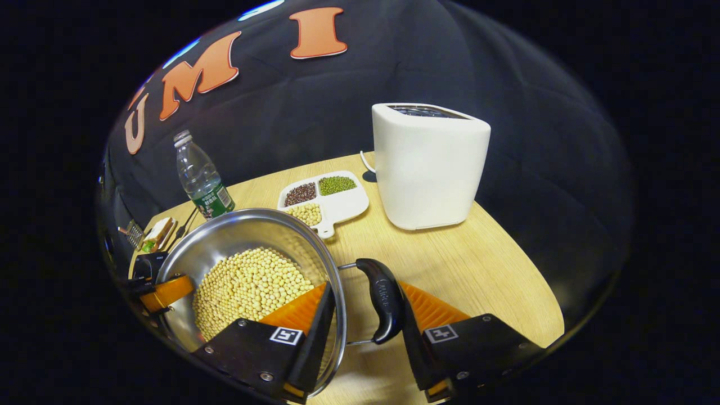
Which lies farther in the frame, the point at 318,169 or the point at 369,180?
the point at 318,169

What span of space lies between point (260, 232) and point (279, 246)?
31mm

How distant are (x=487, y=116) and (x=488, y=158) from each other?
0.169 m

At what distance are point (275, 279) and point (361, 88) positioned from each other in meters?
0.524

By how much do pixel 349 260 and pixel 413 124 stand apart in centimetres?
17.9

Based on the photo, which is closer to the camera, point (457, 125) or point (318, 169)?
point (457, 125)

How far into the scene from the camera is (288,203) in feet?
0.993

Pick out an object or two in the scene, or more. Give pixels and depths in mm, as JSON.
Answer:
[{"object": "pot", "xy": [235, 235], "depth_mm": 194}, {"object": "soybeans", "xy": [247, 286], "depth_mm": 165}, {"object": "white toaster", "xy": [430, 163], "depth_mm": 158}]

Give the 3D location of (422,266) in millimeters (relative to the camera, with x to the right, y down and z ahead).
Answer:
(68, 75, 183)

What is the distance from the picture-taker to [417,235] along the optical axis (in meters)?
0.221

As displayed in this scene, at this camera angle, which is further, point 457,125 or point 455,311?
point 457,125

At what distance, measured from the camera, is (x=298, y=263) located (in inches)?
7.25

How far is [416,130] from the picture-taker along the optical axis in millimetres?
138

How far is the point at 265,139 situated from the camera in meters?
0.427

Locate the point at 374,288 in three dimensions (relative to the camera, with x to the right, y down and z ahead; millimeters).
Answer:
(10, 68, 119)

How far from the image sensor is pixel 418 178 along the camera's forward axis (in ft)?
0.557

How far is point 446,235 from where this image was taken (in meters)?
0.213

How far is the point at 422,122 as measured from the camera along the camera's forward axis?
135 millimetres
